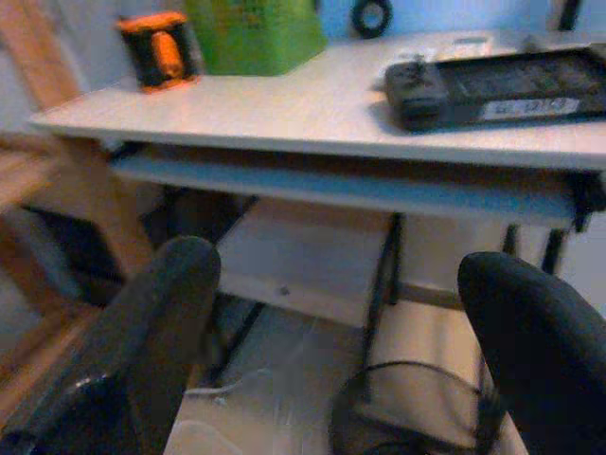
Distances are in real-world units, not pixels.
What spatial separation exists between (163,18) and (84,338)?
569 millimetres

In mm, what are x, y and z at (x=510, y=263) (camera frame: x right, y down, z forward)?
(47, 8, 89)

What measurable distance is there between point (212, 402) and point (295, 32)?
81.9 centimetres

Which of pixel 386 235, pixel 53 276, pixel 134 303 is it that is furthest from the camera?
pixel 53 276

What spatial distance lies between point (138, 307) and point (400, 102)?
0.313 m

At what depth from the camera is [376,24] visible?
2.235 ft

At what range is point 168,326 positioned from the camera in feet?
0.233

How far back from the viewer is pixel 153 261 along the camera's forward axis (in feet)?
0.289

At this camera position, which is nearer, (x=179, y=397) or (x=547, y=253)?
(x=179, y=397)

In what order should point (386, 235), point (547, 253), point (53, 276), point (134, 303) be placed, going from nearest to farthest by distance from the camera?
point (134, 303)
point (547, 253)
point (386, 235)
point (53, 276)

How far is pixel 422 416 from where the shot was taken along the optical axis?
825 mm

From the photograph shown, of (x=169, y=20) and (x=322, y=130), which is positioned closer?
(x=322, y=130)

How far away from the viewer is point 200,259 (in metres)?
0.088

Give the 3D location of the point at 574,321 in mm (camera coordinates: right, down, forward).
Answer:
(46, 16, 66)

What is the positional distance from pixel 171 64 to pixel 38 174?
0.259m

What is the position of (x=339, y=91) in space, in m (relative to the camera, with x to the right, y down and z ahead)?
(0.040, -0.167, 0.476)

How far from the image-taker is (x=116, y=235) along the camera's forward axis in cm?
65.1

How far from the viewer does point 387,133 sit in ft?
1.173

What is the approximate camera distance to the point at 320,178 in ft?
1.400

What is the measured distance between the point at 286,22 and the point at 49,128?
35.0 centimetres

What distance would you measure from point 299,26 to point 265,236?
1.461ft

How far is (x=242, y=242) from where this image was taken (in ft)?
2.836
